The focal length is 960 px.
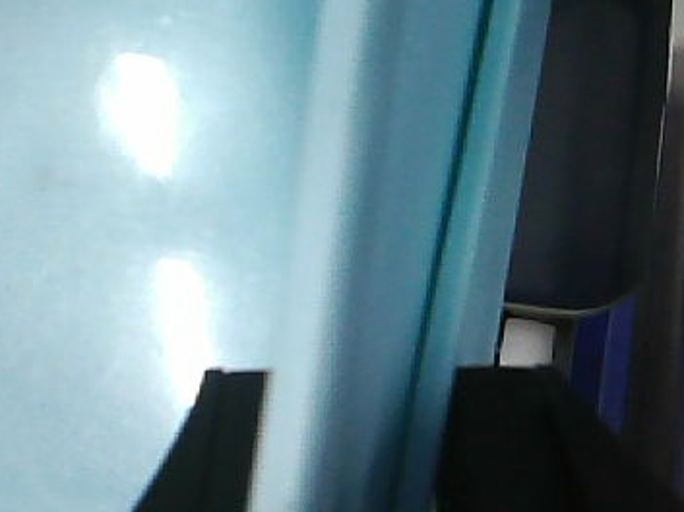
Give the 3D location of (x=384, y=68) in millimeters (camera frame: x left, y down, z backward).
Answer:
(-4, -16, -80)

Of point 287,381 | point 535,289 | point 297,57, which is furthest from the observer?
point 535,289

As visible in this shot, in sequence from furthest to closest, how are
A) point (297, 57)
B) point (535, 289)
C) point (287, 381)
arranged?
point (535, 289) > point (297, 57) > point (287, 381)

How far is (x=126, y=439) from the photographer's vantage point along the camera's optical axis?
0.607 ft

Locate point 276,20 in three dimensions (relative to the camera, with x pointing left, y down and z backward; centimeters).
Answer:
(1.2, -4.3, -17.1)

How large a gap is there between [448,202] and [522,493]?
0.108 feet

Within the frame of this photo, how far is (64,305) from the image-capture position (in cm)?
18.7

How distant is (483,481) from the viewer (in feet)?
0.299

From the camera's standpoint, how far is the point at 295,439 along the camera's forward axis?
0.080 metres

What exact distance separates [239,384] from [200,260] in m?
0.081

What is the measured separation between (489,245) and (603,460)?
0.035 m

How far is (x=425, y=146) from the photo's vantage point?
0.094 meters

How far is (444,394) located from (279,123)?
8.2cm

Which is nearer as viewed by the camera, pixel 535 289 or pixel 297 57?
pixel 297 57

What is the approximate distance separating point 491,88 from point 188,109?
8.3 centimetres

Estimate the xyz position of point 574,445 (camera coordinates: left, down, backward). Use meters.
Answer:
(-0.022, 0.017, -0.090)

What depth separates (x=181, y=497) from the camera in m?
0.087

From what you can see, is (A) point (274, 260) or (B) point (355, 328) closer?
(B) point (355, 328)

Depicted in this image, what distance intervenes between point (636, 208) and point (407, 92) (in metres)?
0.366

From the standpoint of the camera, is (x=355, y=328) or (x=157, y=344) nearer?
(x=355, y=328)

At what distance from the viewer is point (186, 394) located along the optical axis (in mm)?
180

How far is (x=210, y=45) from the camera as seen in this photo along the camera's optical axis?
176mm

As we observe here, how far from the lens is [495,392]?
101 millimetres
